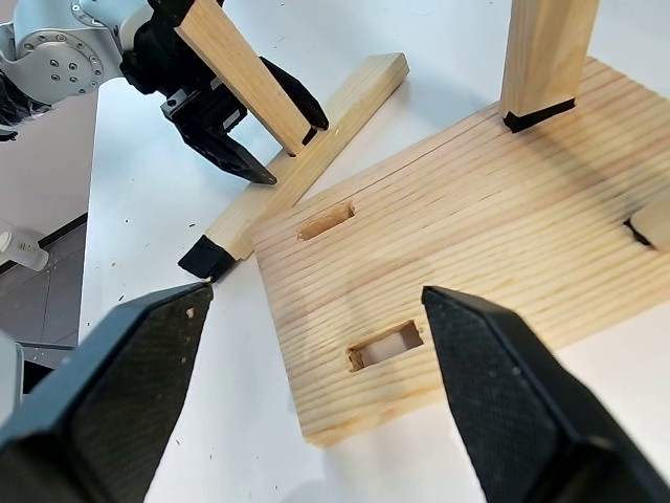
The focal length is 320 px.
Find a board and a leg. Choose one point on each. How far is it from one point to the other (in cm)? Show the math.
Board: at (504, 217), depth: about 15.9 cm
Leg: at (550, 30), depth: about 14.2 cm
Offset across the image: about 8.3 cm
Depth offset = 15.9 - 14.2 = 1.7 cm
Distance = sqrt(offset across the image^2 + depth offset^2) = sqrt(8.3^2 + 1.7^2) = 8.5 cm
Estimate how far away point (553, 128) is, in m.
0.172
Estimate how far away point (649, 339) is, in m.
0.135
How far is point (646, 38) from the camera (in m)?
0.202
